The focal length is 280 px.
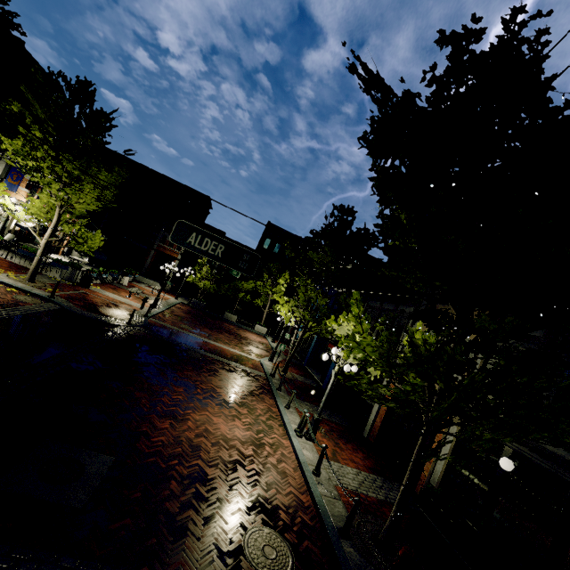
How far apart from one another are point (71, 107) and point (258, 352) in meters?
17.9

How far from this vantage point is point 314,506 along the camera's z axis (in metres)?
7.03

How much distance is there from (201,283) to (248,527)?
26071 millimetres

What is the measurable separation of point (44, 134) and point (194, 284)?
25.9 metres

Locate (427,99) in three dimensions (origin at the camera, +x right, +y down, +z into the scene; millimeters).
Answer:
(2663, -3459, 5309)

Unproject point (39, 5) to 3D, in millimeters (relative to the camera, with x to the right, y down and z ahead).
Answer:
(-68283, -77701, 79312)

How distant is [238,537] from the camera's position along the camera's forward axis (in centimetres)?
532

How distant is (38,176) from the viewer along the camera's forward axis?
12.9 meters

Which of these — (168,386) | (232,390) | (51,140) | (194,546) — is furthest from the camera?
(51,140)

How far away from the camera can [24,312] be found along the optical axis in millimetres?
11117

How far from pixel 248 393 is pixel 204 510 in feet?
23.4

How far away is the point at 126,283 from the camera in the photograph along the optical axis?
83.6ft

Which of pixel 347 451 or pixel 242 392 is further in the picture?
pixel 242 392

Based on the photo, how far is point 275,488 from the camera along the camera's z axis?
281 inches

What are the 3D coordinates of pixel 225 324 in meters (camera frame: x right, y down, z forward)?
(-5.88, 3.94, 28.31)

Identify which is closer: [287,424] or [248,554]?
[248,554]

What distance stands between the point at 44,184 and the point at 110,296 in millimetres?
8324

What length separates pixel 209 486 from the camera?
20.5 ft

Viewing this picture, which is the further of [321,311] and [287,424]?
[321,311]

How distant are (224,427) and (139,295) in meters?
18.3

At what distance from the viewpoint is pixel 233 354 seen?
59.4 ft

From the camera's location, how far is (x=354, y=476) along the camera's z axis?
9.07 m

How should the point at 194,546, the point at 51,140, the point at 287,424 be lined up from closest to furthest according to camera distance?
1. the point at 194,546
2. the point at 287,424
3. the point at 51,140
